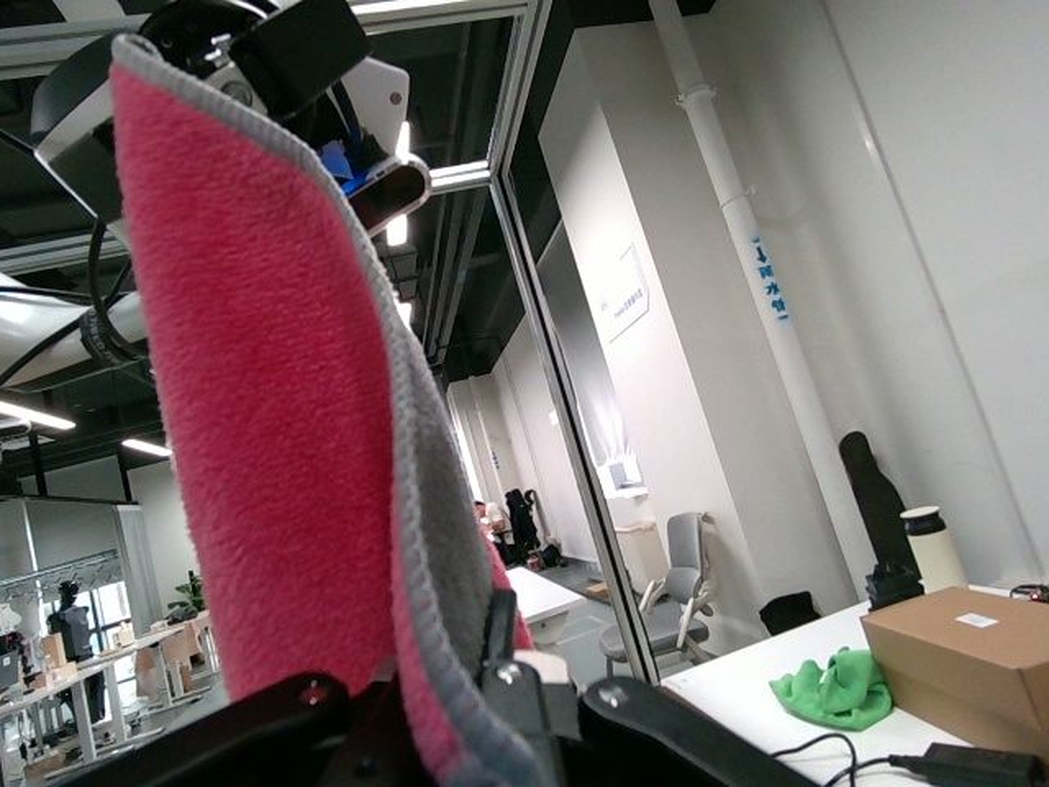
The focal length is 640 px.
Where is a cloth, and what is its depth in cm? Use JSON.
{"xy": [846, 697], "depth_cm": 92.3}
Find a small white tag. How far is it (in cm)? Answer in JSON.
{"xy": [971, 618], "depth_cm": 82.5}
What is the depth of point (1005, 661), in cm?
69.2
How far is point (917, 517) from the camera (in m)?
1.169
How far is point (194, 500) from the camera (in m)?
0.144
